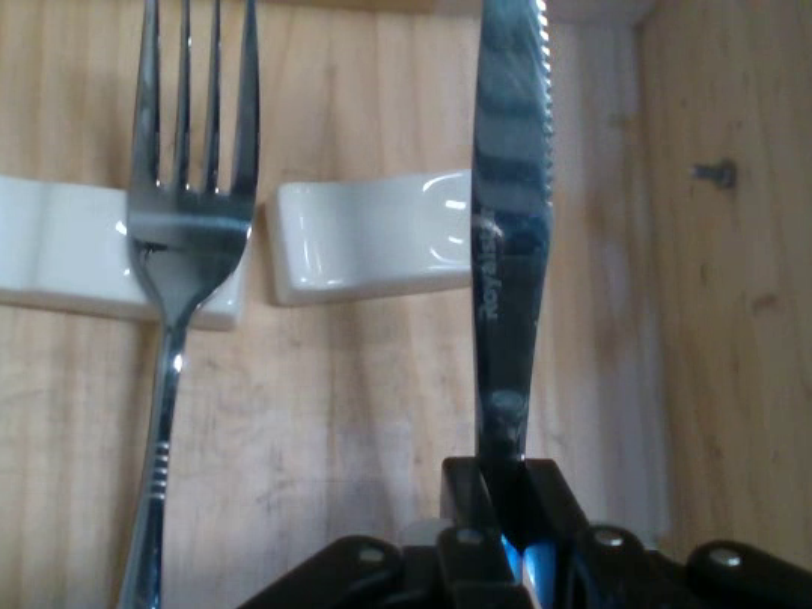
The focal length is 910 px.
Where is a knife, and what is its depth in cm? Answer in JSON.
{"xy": [511, 257], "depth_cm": 16.7}
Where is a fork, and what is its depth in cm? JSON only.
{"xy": [189, 226], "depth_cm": 24.0}
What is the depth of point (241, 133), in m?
0.245
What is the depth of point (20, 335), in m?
0.252
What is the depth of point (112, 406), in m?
0.253
